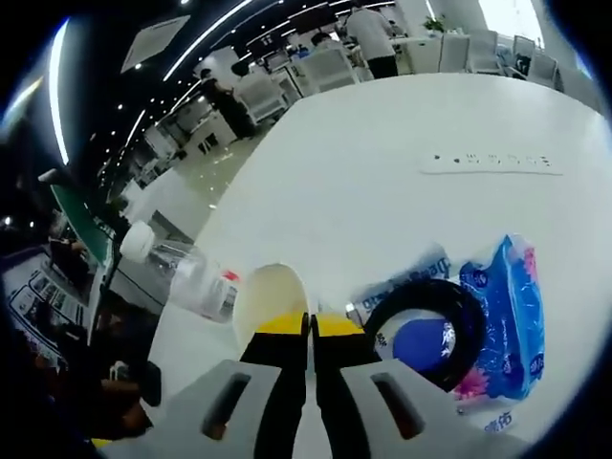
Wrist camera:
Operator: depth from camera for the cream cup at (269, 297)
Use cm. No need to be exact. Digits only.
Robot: 14
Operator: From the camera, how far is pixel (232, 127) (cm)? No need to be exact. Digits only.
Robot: 309
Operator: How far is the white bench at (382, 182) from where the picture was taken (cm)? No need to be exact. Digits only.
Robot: 28
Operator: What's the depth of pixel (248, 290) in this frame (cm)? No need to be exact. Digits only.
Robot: 15
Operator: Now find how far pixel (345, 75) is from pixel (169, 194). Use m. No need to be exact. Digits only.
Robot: 2.02
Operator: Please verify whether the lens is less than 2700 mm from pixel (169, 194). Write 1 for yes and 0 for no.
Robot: 1
